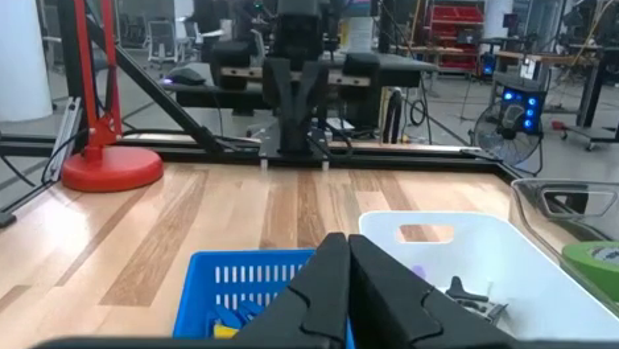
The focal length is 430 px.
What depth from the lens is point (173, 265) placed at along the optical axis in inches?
17.36

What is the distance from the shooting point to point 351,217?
568mm

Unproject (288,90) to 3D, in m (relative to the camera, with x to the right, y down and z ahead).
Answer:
(-0.023, -0.089, 0.461)

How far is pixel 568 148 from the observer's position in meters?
3.693

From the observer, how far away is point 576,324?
291mm

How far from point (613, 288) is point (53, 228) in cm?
56.9

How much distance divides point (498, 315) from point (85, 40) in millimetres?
621

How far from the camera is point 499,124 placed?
344.4cm

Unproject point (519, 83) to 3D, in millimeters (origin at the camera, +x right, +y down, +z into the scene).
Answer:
(1673, -720, 3413)

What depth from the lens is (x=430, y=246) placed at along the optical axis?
408mm

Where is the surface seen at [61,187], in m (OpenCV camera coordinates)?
(-0.360, 0.018, 0.618)

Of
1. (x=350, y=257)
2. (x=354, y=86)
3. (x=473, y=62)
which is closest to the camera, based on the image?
(x=350, y=257)

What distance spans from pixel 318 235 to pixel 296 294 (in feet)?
1.469

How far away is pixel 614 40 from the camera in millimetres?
3494

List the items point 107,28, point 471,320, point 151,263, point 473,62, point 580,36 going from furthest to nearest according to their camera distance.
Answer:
1. point 473,62
2. point 580,36
3. point 107,28
4. point 151,263
5. point 471,320

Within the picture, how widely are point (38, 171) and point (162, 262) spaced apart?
426 millimetres

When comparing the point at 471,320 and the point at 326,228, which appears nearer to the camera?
the point at 471,320

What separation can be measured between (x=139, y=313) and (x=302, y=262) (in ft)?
0.482

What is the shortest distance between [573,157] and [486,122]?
742 millimetres

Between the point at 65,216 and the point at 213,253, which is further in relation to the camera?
the point at 65,216

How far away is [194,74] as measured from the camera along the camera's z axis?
118.6cm

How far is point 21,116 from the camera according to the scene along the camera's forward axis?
3455mm

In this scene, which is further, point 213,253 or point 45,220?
point 45,220
